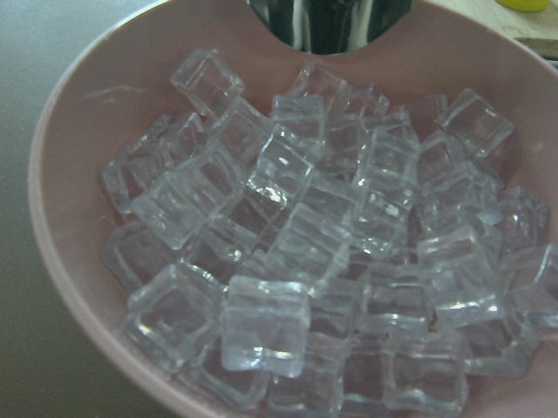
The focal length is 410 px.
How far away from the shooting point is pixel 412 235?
0.551 ft

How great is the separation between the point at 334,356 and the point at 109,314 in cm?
7.4

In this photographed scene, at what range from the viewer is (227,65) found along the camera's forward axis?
0.625 feet

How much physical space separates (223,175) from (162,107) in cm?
4.8

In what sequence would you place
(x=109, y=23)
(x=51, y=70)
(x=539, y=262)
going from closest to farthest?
(x=539, y=262)
(x=51, y=70)
(x=109, y=23)

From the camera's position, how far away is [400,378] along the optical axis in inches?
5.45

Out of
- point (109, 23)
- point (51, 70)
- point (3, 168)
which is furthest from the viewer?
point (109, 23)

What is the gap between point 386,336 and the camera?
0.477 ft

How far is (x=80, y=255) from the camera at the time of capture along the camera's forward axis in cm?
12.1

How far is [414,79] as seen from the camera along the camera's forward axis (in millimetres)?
202

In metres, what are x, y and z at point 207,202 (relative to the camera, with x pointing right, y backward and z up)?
(-0.027, -0.151, 0.003)

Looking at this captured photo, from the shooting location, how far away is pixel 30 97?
0.877 ft

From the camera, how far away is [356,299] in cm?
14.9

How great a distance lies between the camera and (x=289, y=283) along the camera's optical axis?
0.132 meters

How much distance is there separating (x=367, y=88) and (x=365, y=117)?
1.7cm

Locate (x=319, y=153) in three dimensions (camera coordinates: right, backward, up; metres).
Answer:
(0.018, -0.178, 0.025)

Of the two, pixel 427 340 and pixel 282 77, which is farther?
pixel 282 77

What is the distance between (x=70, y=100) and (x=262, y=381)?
11.4 centimetres

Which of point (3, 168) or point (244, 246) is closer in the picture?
point (244, 246)

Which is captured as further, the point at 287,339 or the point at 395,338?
the point at 395,338

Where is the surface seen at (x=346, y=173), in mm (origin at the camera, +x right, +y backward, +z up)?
(30, -183, 17)

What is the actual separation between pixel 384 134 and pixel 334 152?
0.078 feet

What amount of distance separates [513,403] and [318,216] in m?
0.088
